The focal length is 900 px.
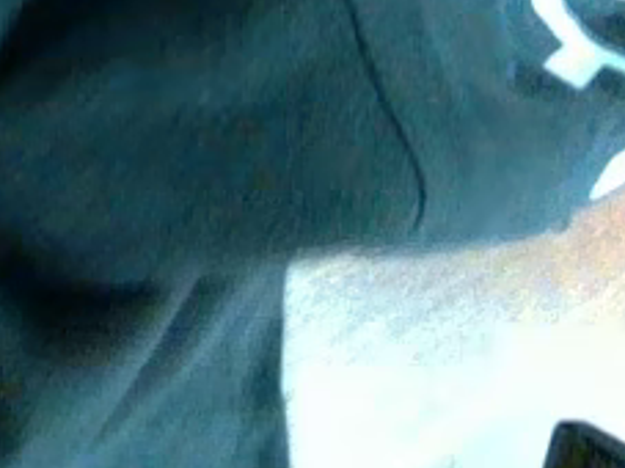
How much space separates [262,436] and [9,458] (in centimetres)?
7.1

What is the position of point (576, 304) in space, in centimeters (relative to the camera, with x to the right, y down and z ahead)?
(8.5, 2.3, 32.8)

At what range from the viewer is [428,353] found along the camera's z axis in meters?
0.25

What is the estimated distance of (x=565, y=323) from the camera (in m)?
0.32

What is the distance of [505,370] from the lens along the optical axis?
28.7cm

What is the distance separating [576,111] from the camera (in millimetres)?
226

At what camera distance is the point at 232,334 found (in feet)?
0.63

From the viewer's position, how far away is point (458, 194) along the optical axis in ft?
0.58

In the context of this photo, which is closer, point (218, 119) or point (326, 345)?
point (218, 119)

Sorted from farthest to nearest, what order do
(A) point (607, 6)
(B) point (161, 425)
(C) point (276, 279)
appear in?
1. (A) point (607, 6)
2. (C) point (276, 279)
3. (B) point (161, 425)

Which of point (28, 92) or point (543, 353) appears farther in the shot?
point (543, 353)

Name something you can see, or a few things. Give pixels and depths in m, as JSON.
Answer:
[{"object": "sleeve", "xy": [53, 213], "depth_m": 0.137}]

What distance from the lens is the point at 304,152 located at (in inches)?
5.96

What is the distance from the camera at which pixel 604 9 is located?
295 mm

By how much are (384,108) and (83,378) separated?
0.07 metres

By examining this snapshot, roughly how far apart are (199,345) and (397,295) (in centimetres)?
7.6

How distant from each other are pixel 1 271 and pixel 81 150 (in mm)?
24

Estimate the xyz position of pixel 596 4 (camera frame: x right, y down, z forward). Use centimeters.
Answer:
(8.5, -7.2, 29.6)
